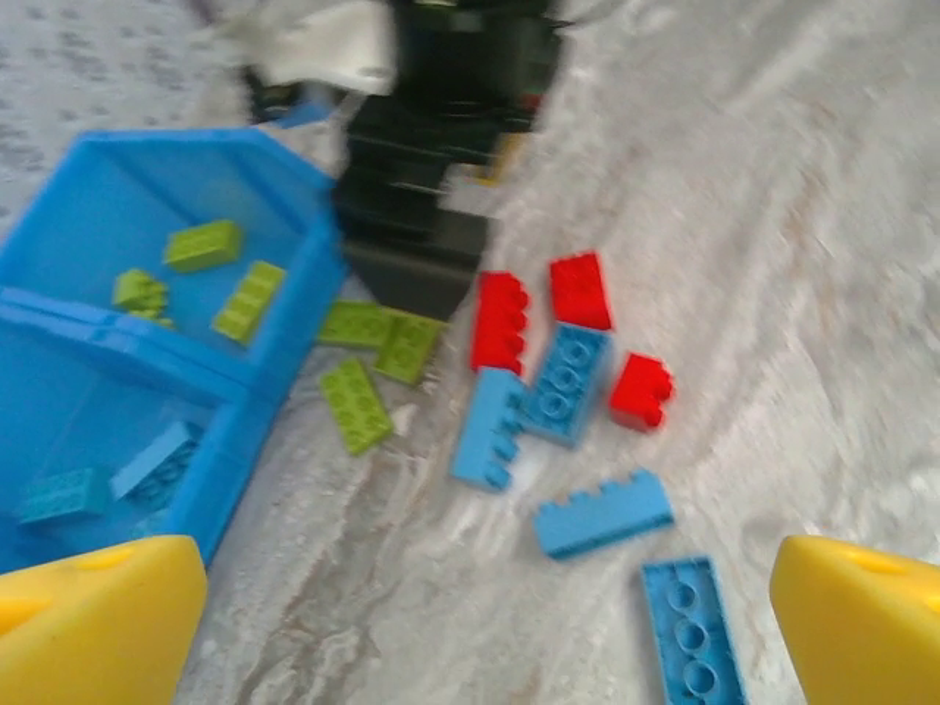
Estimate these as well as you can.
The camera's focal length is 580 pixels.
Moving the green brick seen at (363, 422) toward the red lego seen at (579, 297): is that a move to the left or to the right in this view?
right

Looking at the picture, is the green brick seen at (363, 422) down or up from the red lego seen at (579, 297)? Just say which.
down

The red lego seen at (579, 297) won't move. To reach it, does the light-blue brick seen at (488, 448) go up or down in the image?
up

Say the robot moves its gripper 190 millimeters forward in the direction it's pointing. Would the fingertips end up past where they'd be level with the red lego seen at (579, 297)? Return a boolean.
False

